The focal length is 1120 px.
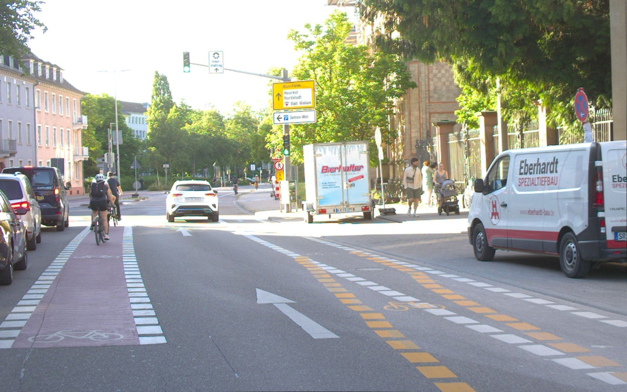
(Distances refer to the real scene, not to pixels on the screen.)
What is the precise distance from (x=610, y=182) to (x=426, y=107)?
31680 millimetres

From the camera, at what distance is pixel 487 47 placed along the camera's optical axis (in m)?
27.3

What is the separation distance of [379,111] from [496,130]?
34.3ft

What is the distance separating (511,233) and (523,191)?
94 cm

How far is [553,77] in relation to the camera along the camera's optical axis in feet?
93.6

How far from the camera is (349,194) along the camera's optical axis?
3532 cm

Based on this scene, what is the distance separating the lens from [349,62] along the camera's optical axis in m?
50.3

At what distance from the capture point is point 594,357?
31.6ft

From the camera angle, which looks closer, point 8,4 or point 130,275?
point 130,275

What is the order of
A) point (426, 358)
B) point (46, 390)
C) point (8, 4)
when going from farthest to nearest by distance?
point (8, 4) > point (426, 358) > point (46, 390)

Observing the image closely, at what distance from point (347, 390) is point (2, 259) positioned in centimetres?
842

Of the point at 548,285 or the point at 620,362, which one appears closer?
the point at 620,362

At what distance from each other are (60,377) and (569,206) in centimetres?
960

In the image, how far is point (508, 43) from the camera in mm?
27291

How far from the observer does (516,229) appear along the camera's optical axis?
59.8 feet

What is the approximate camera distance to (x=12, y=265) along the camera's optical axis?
15.6 metres

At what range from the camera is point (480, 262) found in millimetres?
19263

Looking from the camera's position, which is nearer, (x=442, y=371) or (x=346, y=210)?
(x=442, y=371)

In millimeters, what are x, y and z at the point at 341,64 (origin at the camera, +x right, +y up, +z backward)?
(1264, 5371, -47503)

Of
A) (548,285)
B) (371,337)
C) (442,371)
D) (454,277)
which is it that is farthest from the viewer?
(454,277)

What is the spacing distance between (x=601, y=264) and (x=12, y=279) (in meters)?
8.46

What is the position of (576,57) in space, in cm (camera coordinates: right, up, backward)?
(659, 331, -2783)

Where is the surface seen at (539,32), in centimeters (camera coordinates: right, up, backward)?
(544, 378, -2664)
